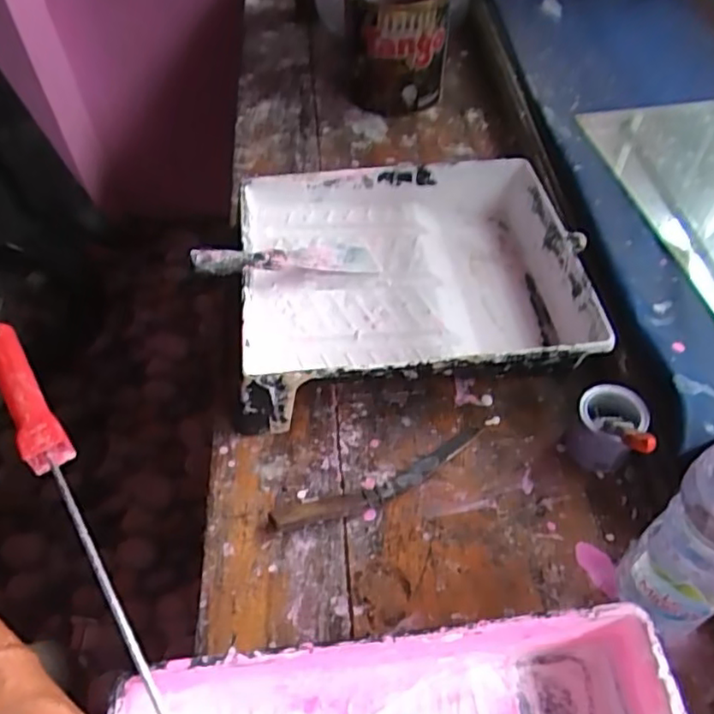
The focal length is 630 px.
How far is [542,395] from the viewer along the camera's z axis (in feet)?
2.085

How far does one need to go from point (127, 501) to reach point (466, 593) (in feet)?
3.596

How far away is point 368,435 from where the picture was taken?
60.2cm

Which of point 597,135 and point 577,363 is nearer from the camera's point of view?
point 577,363

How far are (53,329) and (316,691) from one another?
1.374m

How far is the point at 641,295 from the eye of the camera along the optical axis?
2.044 ft

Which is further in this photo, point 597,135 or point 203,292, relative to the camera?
point 203,292

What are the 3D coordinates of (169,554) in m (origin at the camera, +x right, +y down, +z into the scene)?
(-0.401, 0.423, 1.347)

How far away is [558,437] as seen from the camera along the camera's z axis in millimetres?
597

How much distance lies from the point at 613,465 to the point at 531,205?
33.4 cm

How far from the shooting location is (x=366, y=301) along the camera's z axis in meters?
0.668

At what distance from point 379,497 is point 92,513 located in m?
1.071

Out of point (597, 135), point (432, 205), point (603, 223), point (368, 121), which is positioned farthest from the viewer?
point (597, 135)

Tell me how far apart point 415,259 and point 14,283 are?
1112 millimetres

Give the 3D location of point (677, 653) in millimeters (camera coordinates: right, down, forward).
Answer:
(244, 226, 478)

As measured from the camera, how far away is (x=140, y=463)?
1520 mm

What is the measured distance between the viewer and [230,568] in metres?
0.520

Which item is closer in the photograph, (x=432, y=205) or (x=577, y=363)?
(x=577, y=363)

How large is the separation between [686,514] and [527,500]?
16.9cm

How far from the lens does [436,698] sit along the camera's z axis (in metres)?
0.433

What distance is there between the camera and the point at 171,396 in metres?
1.614

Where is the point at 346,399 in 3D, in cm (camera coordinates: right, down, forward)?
(-1.1, 4.3, 63.0)

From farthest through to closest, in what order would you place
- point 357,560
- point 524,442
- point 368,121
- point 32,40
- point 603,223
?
point 32,40, point 368,121, point 603,223, point 524,442, point 357,560
